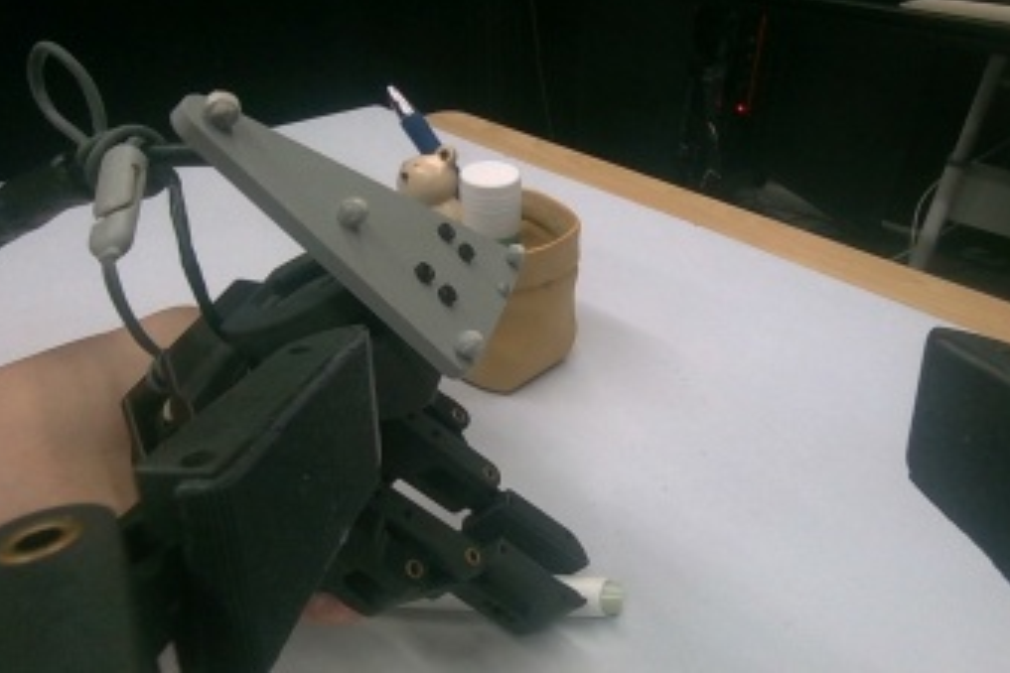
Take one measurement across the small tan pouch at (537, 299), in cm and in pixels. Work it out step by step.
True size ~ 9.1 cm
Edges: (510, 390), (566, 208)
Size in the image = sqrt((566 - 510)**2 + (390 - 208)**2) = 190 px
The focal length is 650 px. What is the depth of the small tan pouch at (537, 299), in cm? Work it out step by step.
Depth = focal length * true size / size in the image = 650 * 9.1 / 190 = 31.1 cm
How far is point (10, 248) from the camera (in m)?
0.401
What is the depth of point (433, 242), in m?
0.149
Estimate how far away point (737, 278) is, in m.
0.422
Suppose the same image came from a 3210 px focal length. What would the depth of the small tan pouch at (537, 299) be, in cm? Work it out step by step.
Depth = focal length * true size / size in the image = 3210 * 9.1 / 190 = 153.7 cm
